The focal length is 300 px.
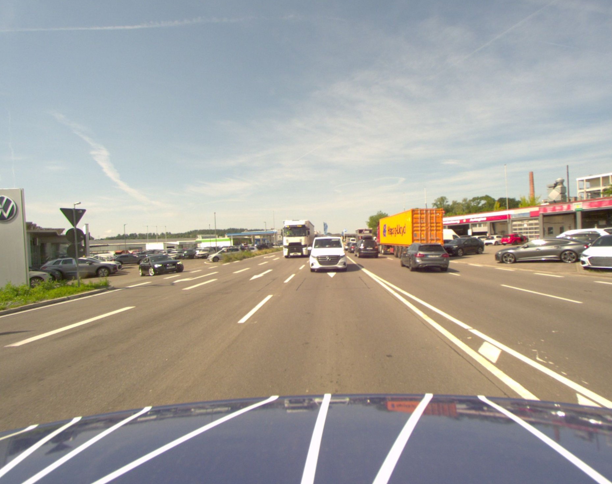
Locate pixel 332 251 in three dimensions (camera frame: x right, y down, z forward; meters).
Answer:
(1.52, 0.53, 16.02)

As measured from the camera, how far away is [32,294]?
11.2m

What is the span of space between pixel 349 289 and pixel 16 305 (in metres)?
10.2

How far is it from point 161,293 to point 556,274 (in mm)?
17136

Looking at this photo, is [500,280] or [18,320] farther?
[500,280]

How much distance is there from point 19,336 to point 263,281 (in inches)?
311

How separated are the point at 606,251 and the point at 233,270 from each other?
1970 cm

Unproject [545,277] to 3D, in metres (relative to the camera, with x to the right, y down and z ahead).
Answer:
(10.54, 1.56, 12.32)

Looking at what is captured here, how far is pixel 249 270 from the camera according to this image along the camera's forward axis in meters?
19.3

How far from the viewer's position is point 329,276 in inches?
569

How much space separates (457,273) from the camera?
14.6 m

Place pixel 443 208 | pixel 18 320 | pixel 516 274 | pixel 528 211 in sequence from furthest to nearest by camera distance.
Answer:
pixel 528 211 → pixel 443 208 → pixel 516 274 → pixel 18 320

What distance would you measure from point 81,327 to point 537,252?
20085 mm

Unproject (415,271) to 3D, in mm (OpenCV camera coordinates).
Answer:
(5216, 1389, 13790)

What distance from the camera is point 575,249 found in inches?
575

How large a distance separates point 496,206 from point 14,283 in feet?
263

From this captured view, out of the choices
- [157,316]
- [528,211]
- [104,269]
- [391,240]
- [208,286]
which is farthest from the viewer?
[528,211]

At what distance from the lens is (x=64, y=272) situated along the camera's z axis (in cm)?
2300

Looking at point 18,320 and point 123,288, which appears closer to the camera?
point 18,320

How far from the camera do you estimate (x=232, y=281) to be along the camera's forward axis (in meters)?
14.3

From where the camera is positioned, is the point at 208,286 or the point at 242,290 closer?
the point at 242,290

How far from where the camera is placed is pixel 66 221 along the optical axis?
1240 centimetres

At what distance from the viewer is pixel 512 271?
15.3 metres
